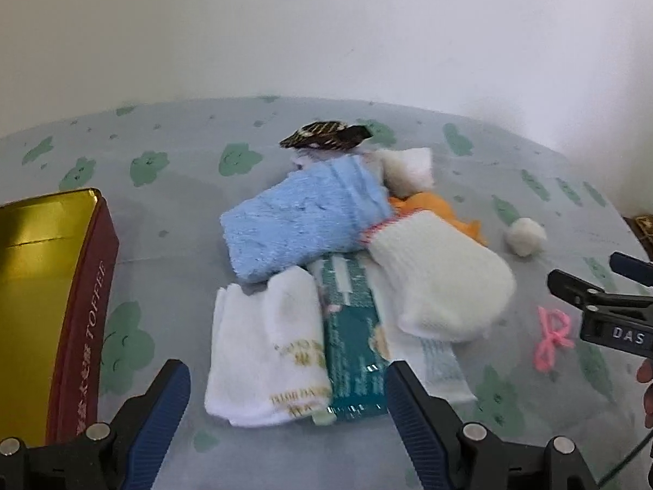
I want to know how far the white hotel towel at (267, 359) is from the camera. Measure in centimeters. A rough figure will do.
17 cm
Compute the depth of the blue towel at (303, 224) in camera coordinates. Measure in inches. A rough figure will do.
9 in
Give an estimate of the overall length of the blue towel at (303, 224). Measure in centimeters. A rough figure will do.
12 cm
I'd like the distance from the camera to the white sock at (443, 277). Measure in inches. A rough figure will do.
7 in
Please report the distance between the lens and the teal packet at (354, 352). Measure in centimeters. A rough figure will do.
17 cm
